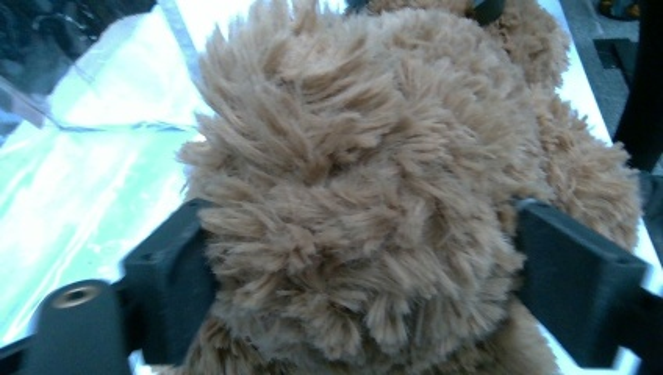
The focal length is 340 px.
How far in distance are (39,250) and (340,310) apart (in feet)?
0.983

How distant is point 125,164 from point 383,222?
11.86 inches

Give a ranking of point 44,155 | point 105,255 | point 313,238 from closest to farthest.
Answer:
point 313,238
point 105,255
point 44,155

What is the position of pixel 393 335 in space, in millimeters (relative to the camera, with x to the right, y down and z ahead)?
(13, 31, 71)

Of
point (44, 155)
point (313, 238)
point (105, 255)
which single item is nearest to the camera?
point (313, 238)

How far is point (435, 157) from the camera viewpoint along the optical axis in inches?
2.98

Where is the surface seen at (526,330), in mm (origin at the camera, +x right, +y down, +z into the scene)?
(47, 35, 82)

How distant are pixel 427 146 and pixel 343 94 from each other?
22 mm

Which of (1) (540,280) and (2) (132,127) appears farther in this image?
(2) (132,127)

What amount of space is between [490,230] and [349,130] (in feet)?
0.128

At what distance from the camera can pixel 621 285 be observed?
0.209ft

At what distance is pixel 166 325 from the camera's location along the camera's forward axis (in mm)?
62

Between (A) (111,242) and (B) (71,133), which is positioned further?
(B) (71,133)

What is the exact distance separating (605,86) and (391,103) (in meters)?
1.380

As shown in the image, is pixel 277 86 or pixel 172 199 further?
pixel 172 199

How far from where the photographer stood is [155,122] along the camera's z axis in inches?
12.66

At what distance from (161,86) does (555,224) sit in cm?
37.3

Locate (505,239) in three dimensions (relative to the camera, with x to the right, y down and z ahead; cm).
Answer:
(4.2, 1.3, 8.1)

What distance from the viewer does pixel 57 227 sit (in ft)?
0.896

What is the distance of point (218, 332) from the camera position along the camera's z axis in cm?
8.2

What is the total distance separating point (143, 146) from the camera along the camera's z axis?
1.017 ft

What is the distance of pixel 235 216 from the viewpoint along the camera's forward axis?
7.7 centimetres

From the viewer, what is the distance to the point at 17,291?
246 mm
